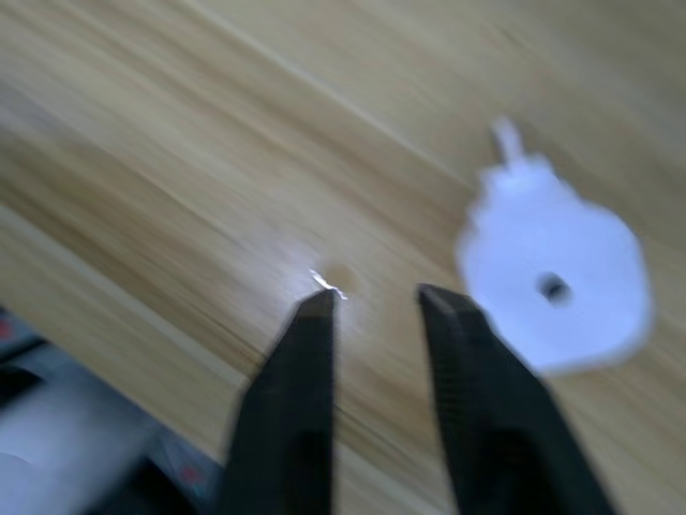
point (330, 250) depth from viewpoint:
17.7 centimetres
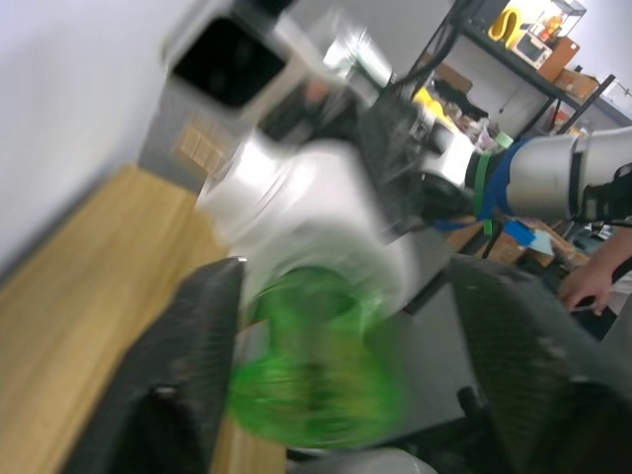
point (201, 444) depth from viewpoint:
6.5 centimetres
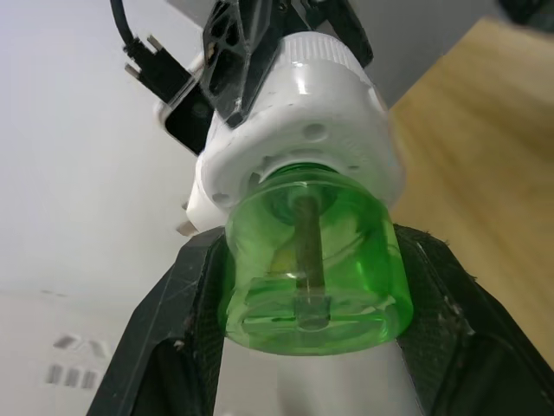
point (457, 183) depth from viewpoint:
35.6 centimetres
